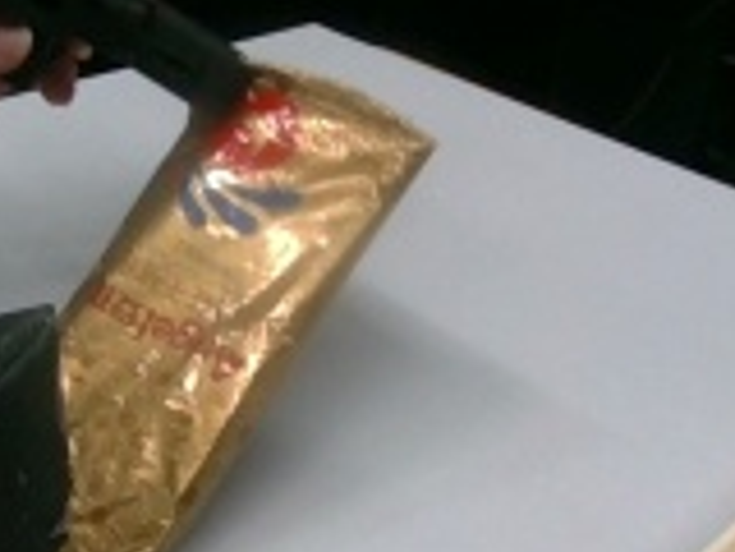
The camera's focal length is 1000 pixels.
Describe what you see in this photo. A shiny gold packet with red and blue printing is at the dark jaws of a gripper, above a plain white surface. Part of a hand shows at the upper left, and the background beyond the surface is very dark. The picture is rather blurry.
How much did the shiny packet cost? Can't tell from the photo.
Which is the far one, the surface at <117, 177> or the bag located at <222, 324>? The surface at <117, 177>.
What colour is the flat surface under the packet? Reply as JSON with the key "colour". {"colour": "white"}
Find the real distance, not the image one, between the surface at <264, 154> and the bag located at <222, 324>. 6 centimetres.
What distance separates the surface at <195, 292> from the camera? 34 centimetres.
